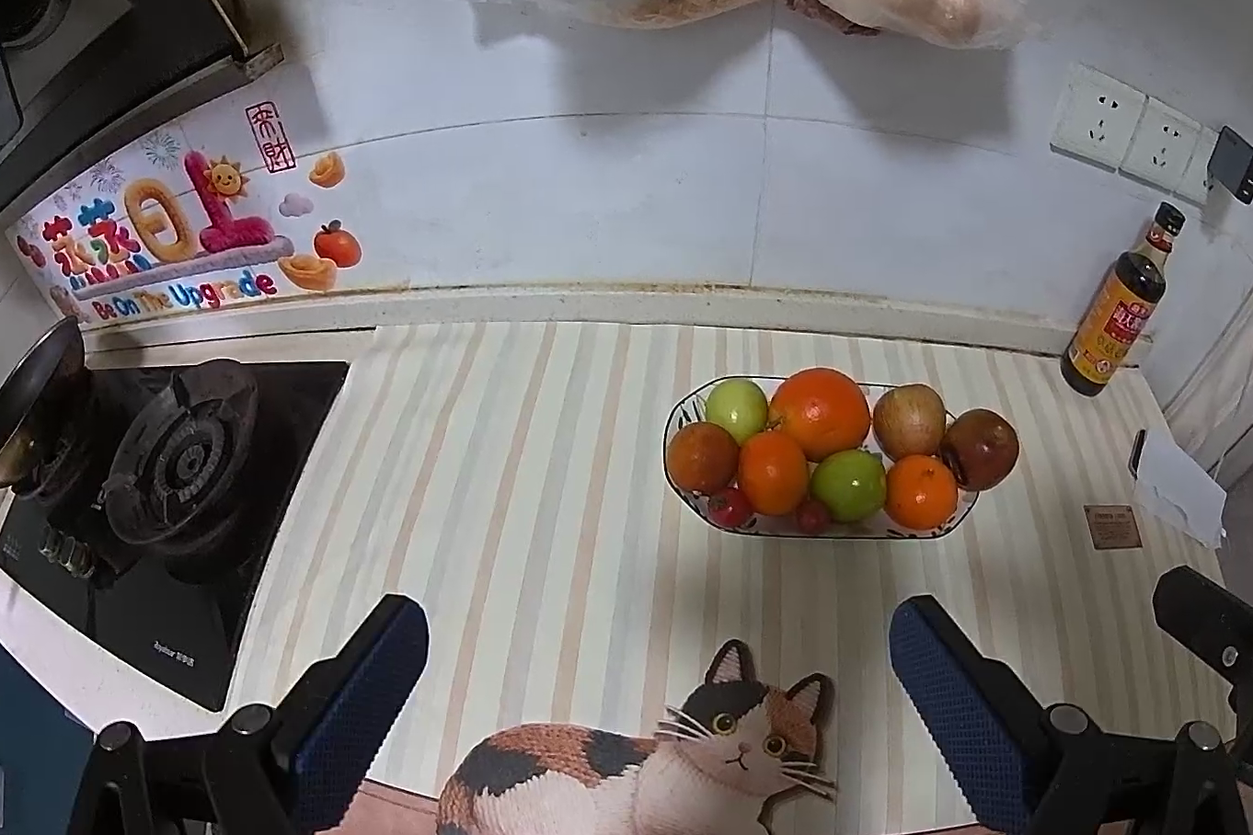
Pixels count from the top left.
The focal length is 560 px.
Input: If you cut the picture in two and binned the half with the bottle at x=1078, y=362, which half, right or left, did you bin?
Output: right
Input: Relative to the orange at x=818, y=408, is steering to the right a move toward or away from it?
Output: toward
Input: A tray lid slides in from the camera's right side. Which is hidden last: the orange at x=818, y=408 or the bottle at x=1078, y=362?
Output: the orange
